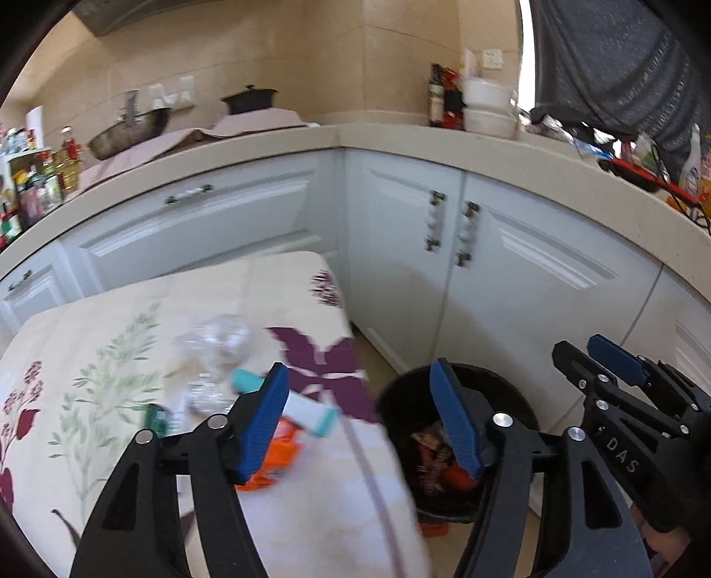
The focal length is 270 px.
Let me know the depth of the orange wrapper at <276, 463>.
About 135 mm
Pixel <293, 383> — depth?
About 207 mm
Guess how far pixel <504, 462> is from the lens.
About 54 mm
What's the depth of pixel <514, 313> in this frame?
About 403 mm
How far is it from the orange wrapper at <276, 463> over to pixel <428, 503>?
About 361 mm
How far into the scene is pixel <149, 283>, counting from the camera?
About 340 mm
